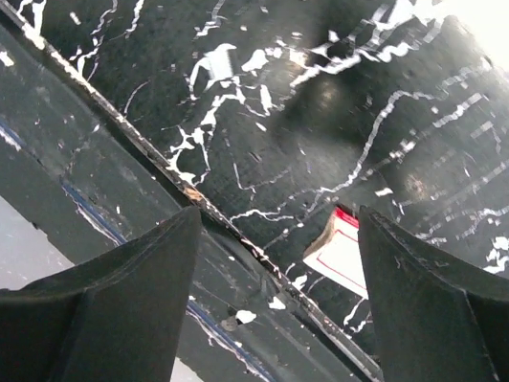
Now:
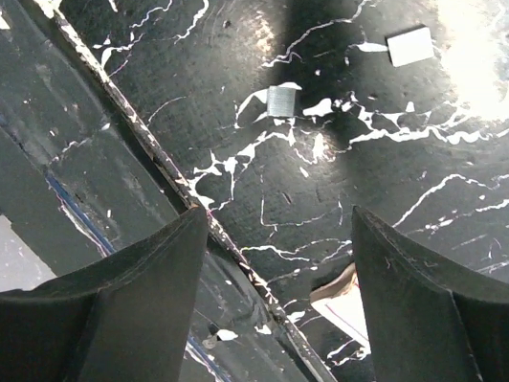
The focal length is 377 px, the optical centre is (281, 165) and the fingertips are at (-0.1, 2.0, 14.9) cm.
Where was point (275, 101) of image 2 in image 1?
[217, 65]
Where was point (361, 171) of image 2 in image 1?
[311, 113]
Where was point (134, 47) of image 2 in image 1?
[99, 50]
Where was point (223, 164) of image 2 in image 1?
[192, 136]
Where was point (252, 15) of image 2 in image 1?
out of view
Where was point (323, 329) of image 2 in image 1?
[330, 292]
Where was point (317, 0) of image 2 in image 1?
out of view
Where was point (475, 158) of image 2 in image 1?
[413, 70]
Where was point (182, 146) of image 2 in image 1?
[156, 129]
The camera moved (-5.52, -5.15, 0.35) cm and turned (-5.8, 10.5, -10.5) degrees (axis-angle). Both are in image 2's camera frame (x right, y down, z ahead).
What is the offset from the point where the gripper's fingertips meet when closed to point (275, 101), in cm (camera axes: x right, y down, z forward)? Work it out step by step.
Same point in image 1: (217, 65)
Lens distortion: small
With the camera's turn undone = (217, 65) rotated by (5.8, -10.5, 10.5) degrees = (165, 0)
Shift in x = 165 - 275 = -110 px
Pixels from centre = 165 - 281 = -116 px
Depth = (focal length × move right - pixels from centre × move ahead) / shift = (377 × (-5.52) - (-116) × 0.35) / (-110) = (-2081.04 - (-40.6)) / (-110) = -2040.44 / (-110) = 18.5 cm
Right of the camera = (x - centre x) × depth / focal length = (275 - 281) × 18.5 / 377 = -0.3 cm
Down from the camera = (y - centre y) × depth / focal length = (101 - 165) × 18.5 / 377 = -3.1 cm
Offset = (right, down, depth) - fingertips = (-0.3, -3.1, 18.5) - (-0.1, 2.0, 14.9) = (-0.2, -5.1, 3.6) cm
Would the fingertips close on that exact spot? no
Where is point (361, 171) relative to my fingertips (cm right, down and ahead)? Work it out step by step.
Same point in image 1: (311, 113)
Lens distortion: small
With the camera's turn undone = (311, 113) rotated by (5.8, -10.5, 10.5) degrees = (255, 74)
Shift in x = 255 - 361 = -106 px
Pixels from centre = 255 - 281 = -26 px
Depth = (focal length × move right - pixels from centre × move ahead) / shift = (377 × (-5.52) - (-26) × 0.35) / (-106) = (-2081.04 - (-9.1)) / (-106) = -2071.94 / (-106) = 19.5 cm
Right of the camera = (x - centre x) × depth / focal length = (361 - 281) × 19.5 / 377 = 4.1 cm
Down from the camera = (y - centre y) × depth / focal length = (171 - 165) × 19.5 / 377 = 0.3 cm
Offset = (right, down, depth) - fingertips = (4.1, 0.3, 19.5) - (-0.1, 2.0, 14.9) = (4.2, -1.7, 4.6) cm
Would the fingertips close on that exact spot? no
